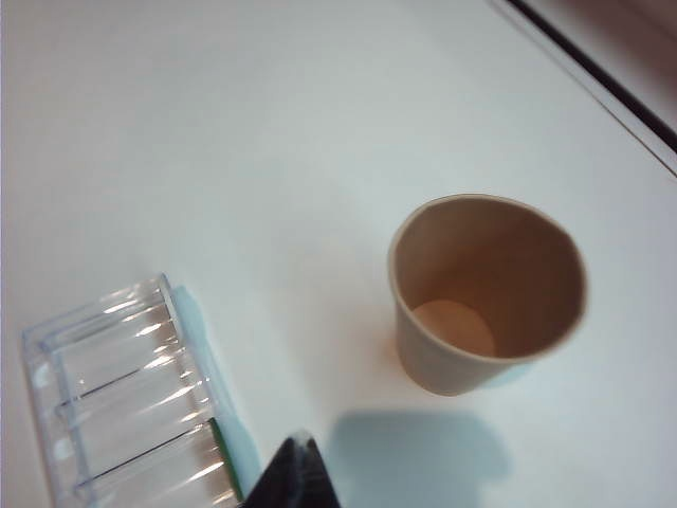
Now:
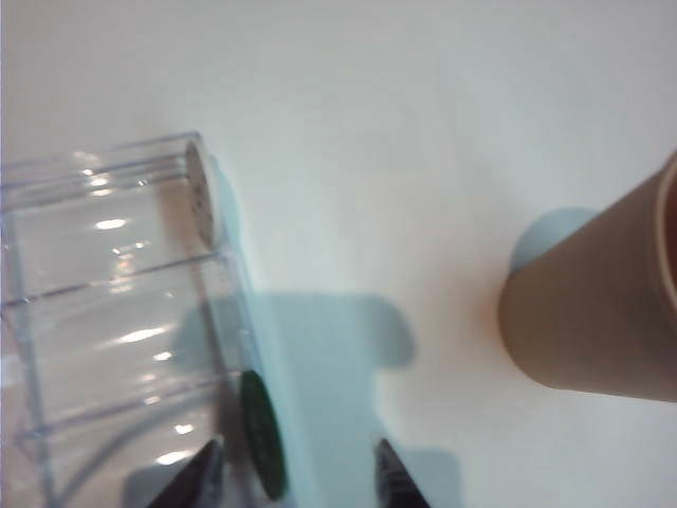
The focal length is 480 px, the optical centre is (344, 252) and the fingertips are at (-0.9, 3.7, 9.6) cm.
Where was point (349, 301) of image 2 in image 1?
[287, 364]
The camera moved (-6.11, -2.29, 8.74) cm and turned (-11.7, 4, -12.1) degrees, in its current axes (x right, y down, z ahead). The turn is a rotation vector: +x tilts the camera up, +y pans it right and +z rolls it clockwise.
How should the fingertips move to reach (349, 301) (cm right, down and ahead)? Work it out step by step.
Same point in image 1: (287, 364)
Lens distortion: small
Corrected for the turn = (287, 364) rotated by (11.7, -4, 12.1) degrees = (243, 248)
Shift in x = 243 − 349 = -106 px
Pixels from centre = 243 − 344 = -101 px
Depth = (focal length × move right − pixels from centre × move ahead) / shift = (480 × (-6.11) − (-101) × 8.74) / (-106) = (-2932.8 − (-882.74)) / (-106) = -2050.06 / (-106) = 19.3 cm
Right of the camera = (x − centre x) × depth / focal length = (349 − 344) × 19.3 / 480 = 0.2 cm
Down from the camera = (y − centre y) × depth / focal length = (301 − 252) × 19.3 / 480 = 2.0 cm
From the fingertips = (right, down, depth) − fingertips = (0.2, 2.0, 19.3) − (-0.9, 3.7, 9.6) = (1.1, -1.7, 9.7) cm
Between the fingers? no
